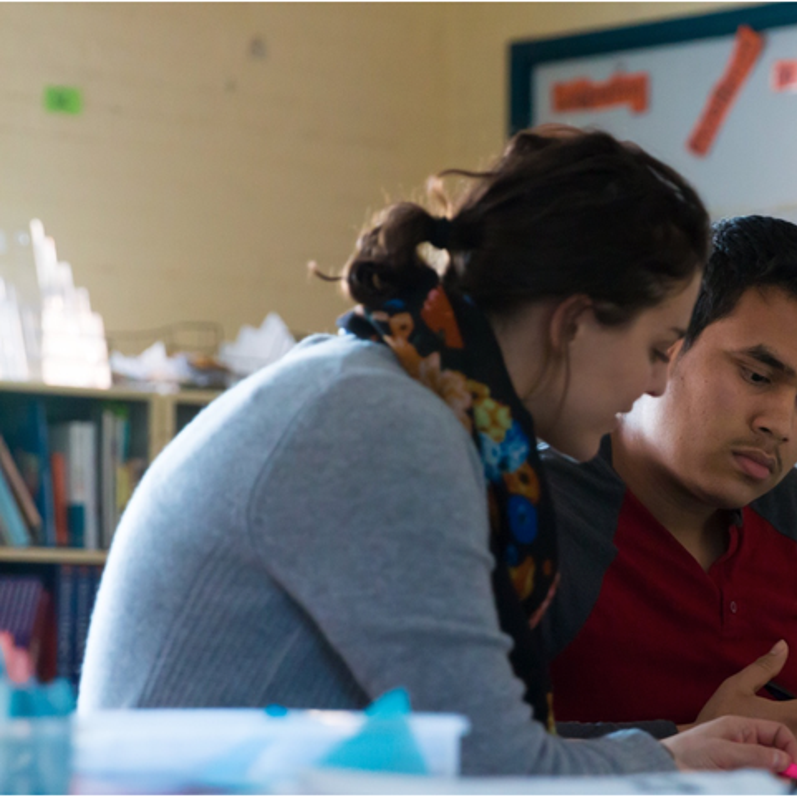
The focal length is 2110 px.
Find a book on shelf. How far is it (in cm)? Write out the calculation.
Position in the image: (80, 479)
Edge pixels: (73, 421), (88, 549)
Span in the image = √((88 − 73)² + (549 − 421)²) = 129 px
True span ≈ 26.1 cm
Distance from the camera = focal length × true span / span in the image = 2110 × 26.1 / 129 = 426.9 cm
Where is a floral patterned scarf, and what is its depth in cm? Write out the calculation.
Position in the image: (499, 443)
Edge pixels: (420, 267), (552, 731)
Span in the image = √((552 − 420)² + (731 − 267)²) = 482 px
True span ≈ 42.3 cm
Distance from the camera = focal length × true span / span in the image = 2110 × 42.3 / 482 = 185.2 cm
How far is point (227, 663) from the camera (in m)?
1.73
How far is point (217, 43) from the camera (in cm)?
508.1
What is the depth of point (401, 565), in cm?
165.8
